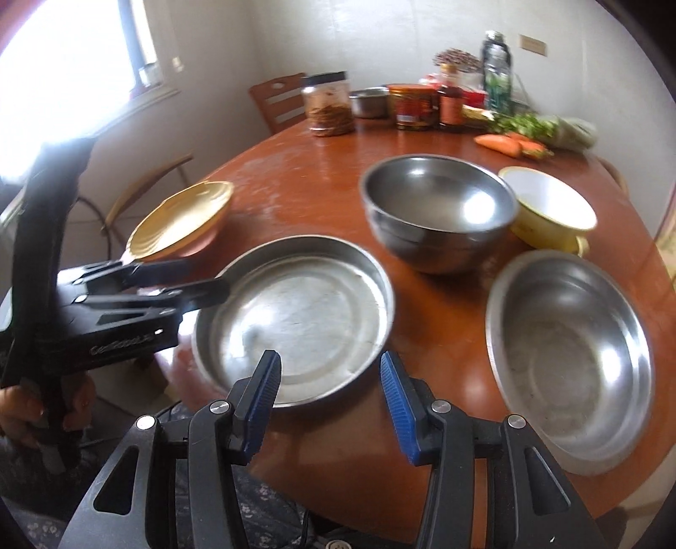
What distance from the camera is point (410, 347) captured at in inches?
6.15

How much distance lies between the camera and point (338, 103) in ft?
1.352

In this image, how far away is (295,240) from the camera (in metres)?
0.207

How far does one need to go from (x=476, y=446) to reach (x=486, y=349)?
9.9 cm

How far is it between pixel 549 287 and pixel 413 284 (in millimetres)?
103

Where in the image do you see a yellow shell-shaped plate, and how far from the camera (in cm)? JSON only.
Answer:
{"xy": [182, 218], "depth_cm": 29.7}

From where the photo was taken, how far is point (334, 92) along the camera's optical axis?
393mm

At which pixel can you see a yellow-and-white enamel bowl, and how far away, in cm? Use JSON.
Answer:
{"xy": [549, 207], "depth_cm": 20.4}

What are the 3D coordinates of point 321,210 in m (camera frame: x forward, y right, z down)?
(0.272, -0.013, -0.084)

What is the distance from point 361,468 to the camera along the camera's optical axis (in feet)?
0.373

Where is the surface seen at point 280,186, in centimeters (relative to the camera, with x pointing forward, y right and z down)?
(33.3, -7.2, -13.9)

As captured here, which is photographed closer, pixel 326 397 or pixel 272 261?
pixel 326 397

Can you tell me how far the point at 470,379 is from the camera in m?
0.135

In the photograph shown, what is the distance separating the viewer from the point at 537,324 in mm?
139

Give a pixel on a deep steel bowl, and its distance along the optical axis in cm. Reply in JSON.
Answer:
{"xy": [440, 211], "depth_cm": 19.2}

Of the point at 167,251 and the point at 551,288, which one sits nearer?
the point at 551,288

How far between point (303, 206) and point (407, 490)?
28.0 centimetres

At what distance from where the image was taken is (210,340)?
0.171 m

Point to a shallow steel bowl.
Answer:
[571,358]

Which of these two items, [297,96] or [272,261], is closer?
[272,261]

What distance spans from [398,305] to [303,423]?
0.330 feet

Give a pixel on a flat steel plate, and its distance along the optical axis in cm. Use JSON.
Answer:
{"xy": [295, 321], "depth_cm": 17.9}
